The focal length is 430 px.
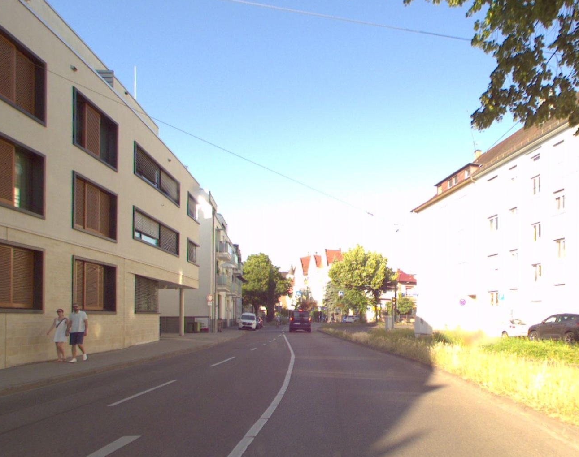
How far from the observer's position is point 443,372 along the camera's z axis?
9736mm

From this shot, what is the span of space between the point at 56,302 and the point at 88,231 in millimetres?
3444

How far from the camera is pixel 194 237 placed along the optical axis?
105ft

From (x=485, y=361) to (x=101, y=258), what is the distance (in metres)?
15.4

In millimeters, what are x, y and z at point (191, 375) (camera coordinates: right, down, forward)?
(-2621, 4003, 12131)

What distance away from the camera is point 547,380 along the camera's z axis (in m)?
6.46

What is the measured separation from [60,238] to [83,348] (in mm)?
3884

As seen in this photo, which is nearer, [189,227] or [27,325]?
[27,325]

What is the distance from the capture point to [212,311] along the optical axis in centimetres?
3775

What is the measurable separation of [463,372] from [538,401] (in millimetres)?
3139

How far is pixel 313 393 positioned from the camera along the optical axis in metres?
8.21

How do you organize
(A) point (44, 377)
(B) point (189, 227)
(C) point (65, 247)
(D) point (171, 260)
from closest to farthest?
(A) point (44, 377)
(C) point (65, 247)
(D) point (171, 260)
(B) point (189, 227)

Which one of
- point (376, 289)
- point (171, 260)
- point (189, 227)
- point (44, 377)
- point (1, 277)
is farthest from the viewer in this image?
point (376, 289)

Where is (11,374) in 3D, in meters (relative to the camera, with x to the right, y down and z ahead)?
(-7.29, 3.96, 12.70)

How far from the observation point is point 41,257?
1581 centimetres

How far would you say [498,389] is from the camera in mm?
6810

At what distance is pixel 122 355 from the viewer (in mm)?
17977

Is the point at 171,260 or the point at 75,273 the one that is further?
the point at 171,260

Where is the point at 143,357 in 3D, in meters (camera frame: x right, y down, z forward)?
(-5.35, 4.86, 17.03)

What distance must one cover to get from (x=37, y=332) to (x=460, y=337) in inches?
656

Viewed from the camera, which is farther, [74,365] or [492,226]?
[492,226]

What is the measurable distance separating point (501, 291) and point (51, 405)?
3083 cm

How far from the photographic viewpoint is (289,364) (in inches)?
537
